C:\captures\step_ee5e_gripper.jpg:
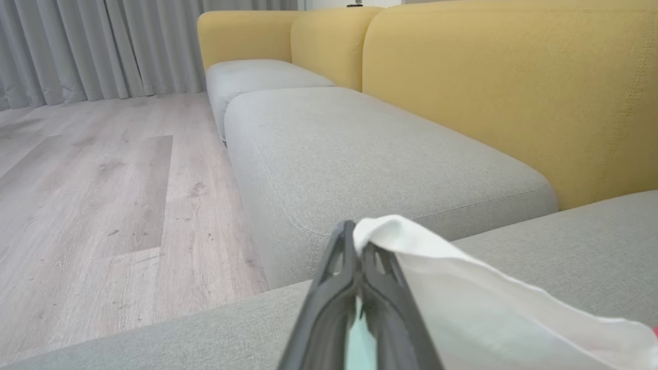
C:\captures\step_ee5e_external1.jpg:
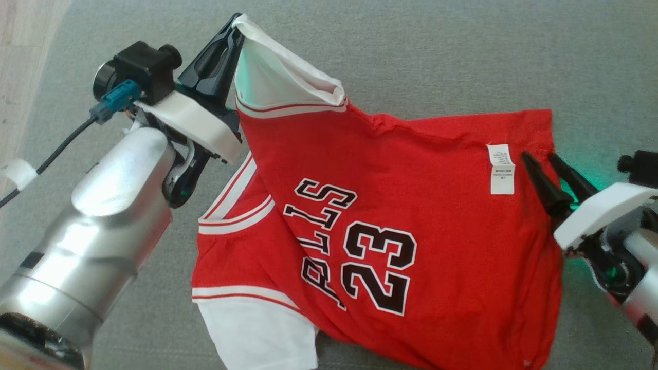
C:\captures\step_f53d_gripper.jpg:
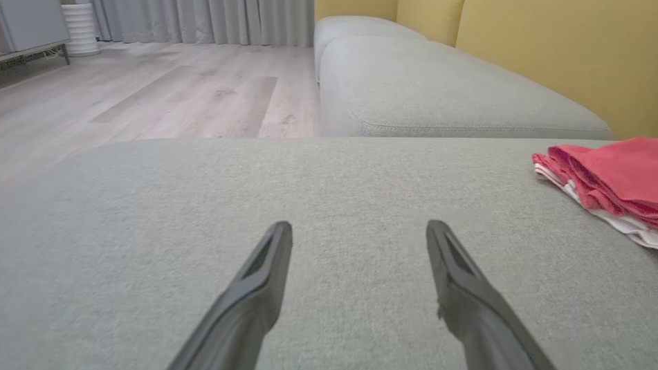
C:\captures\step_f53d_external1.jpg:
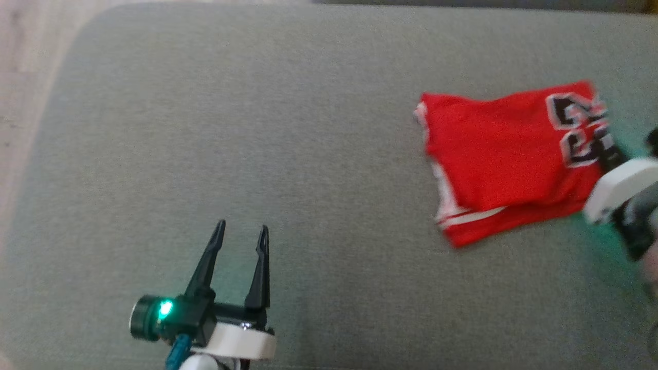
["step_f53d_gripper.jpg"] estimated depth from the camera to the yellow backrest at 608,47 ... 69 centimeters.
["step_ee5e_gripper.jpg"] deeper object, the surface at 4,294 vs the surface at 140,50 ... The surface at 140,50.
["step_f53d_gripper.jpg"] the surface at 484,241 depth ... 23 centimeters.
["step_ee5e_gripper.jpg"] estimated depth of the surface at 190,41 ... 315 centimeters.
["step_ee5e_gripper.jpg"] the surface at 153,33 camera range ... 304 centimeters.
